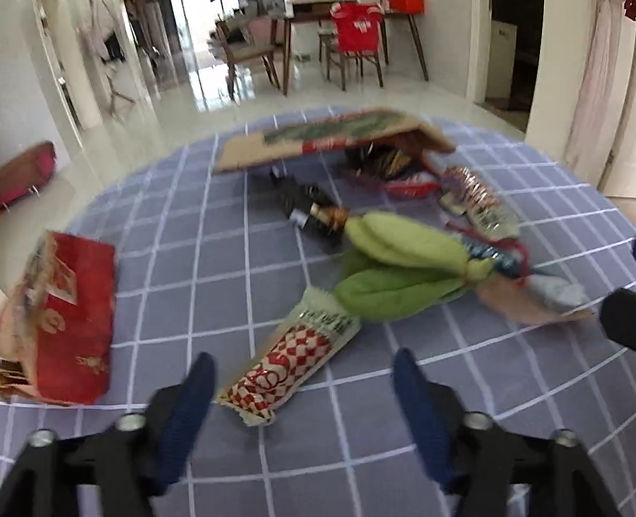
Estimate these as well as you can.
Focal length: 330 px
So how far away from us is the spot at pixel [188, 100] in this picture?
About 294cm.

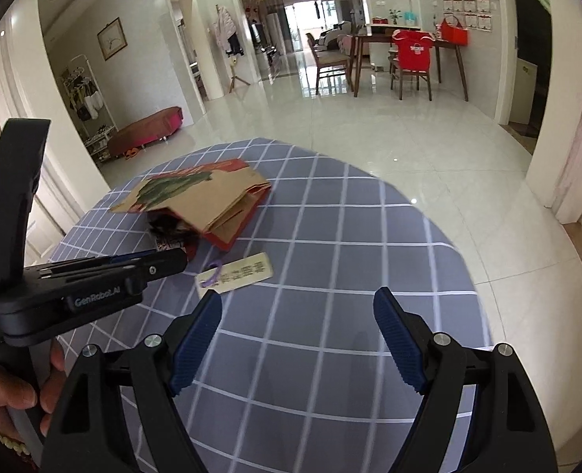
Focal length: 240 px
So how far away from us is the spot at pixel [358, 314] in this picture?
About 12cm.

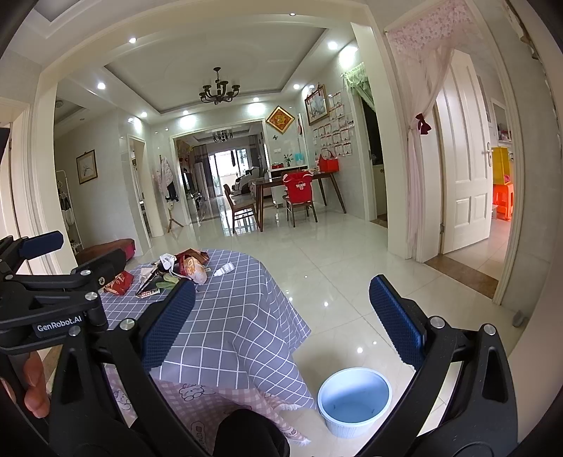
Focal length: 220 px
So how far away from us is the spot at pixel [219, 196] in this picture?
About 523cm.

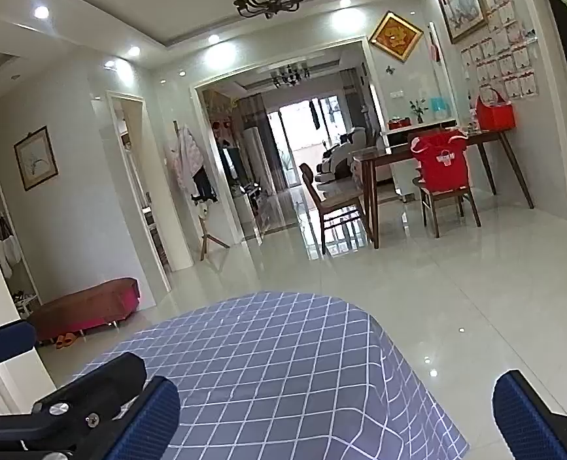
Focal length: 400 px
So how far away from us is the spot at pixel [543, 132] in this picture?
About 250cm.

